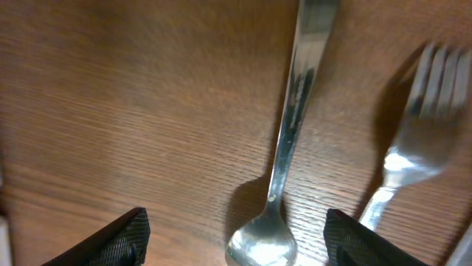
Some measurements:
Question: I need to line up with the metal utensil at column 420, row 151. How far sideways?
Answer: The TCP must translate sideways to align with the metal utensil at column 420, row 151, by 8.8 centimeters right.

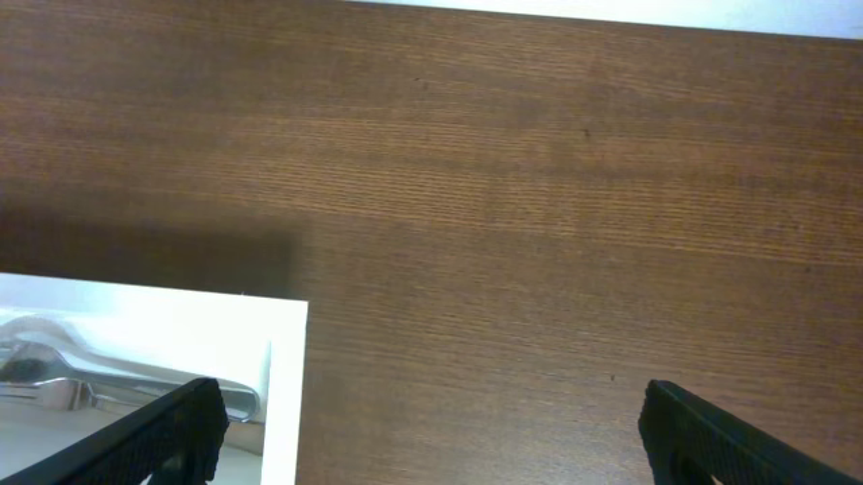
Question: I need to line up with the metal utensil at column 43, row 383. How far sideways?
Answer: The TCP must translate sideways to align with the metal utensil at column 43, row 383, by 25.3 centimeters left.

